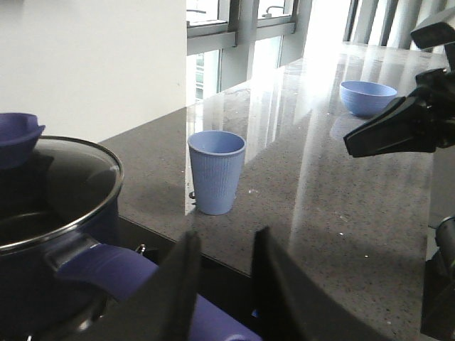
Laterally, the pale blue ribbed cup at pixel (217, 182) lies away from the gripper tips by 10 millimetres left.
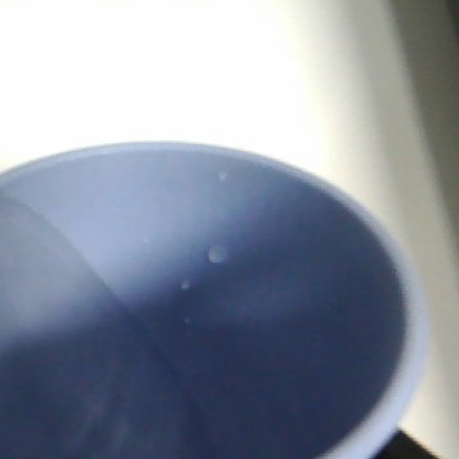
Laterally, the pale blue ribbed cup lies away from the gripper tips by 1 millimetre left.
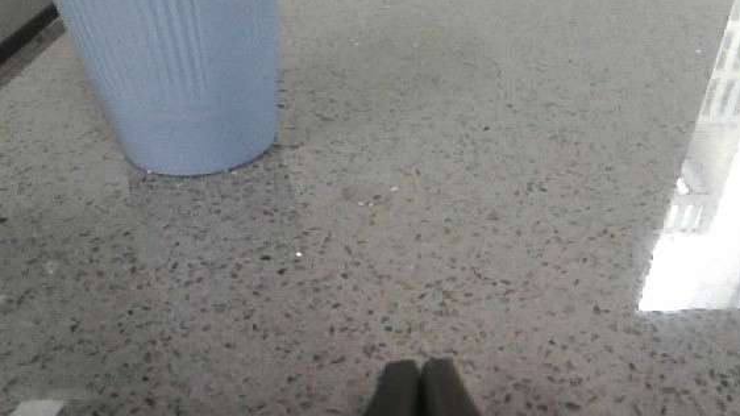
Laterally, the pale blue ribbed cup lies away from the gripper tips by 74 millimetres left.
